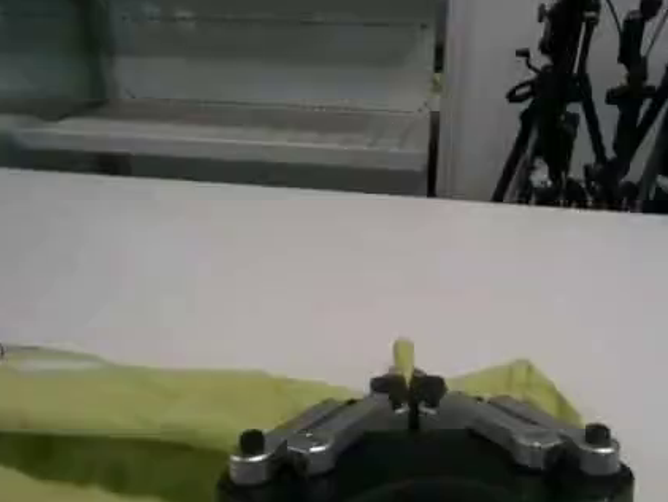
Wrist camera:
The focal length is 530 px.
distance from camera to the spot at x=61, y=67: 137.1 centimetres
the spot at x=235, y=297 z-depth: 40.1 centimetres
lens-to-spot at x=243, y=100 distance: 145.4 centimetres
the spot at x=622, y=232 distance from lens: 49.3 centimetres
